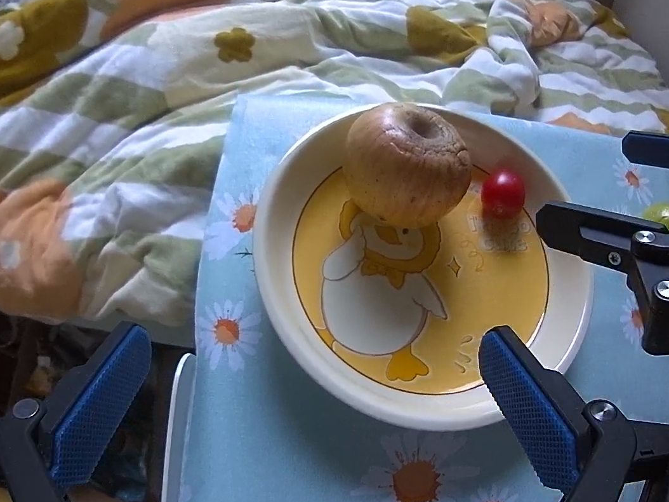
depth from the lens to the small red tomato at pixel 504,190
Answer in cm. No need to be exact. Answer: ~22 centimeters
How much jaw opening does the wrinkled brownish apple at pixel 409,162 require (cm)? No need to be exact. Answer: ~7 centimeters
